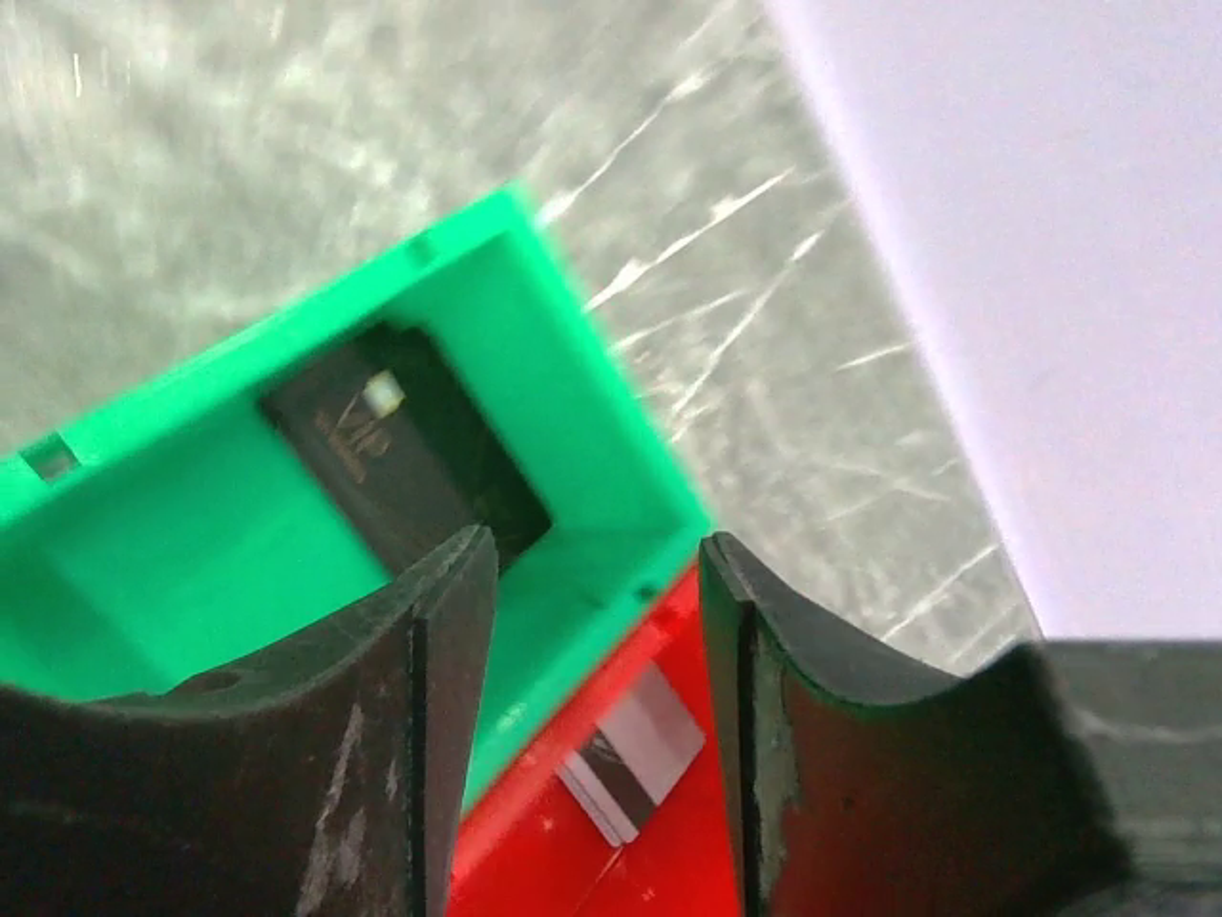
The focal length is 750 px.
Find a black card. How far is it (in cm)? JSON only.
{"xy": [401, 449], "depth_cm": 25.1}
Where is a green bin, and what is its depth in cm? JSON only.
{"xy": [573, 383], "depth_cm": 21.9}
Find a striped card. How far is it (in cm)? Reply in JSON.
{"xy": [631, 755], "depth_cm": 29.4}
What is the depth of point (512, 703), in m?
0.194
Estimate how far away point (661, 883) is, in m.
0.288
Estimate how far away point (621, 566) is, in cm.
23.1
